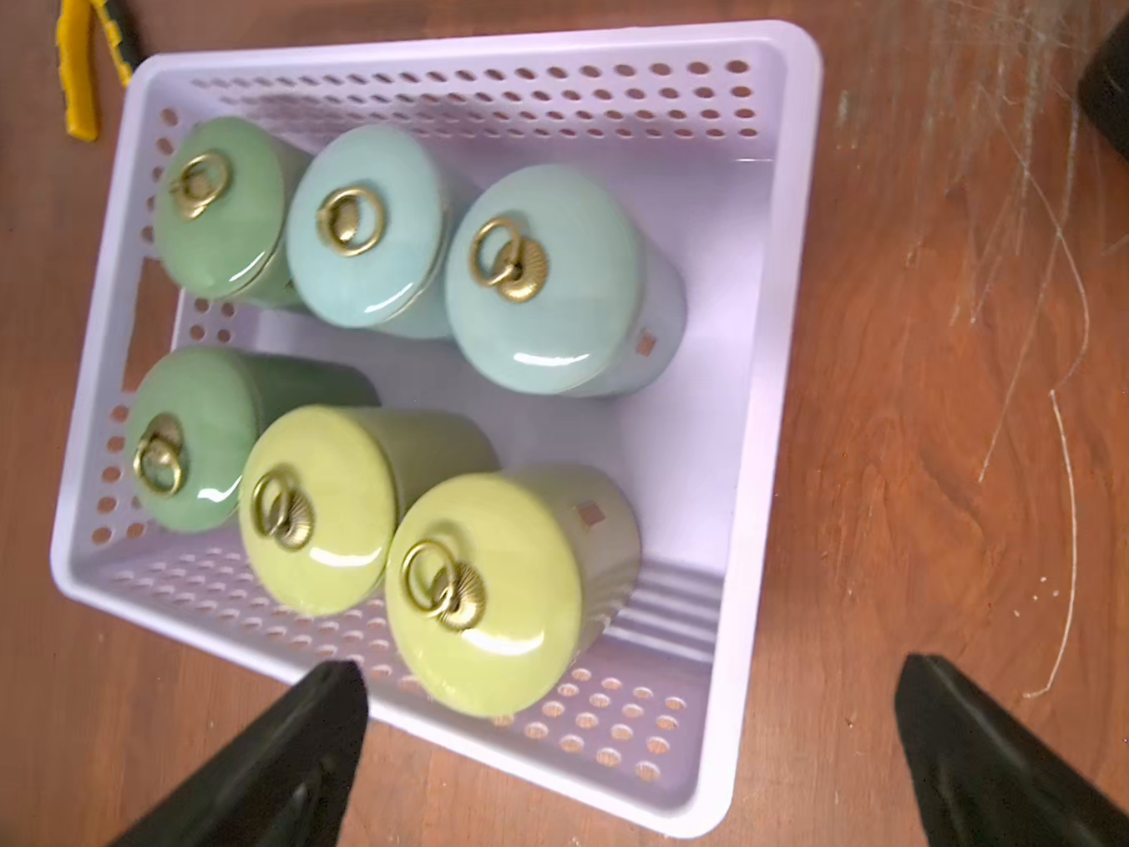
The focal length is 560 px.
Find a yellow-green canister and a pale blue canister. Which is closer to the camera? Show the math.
Yellow-green canister: pixel (340, 468), depth ≈ 21.3 cm
Pale blue canister: pixel (569, 311), depth ≈ 19.1 cm
Compare the depths: 19.1 < 21.3
Closer to the camera: pale blue canister
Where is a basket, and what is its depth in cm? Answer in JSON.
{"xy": [680, 113], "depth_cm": 24.3}
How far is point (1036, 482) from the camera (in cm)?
22.2
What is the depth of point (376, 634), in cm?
25.7
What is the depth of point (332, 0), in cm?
35.1
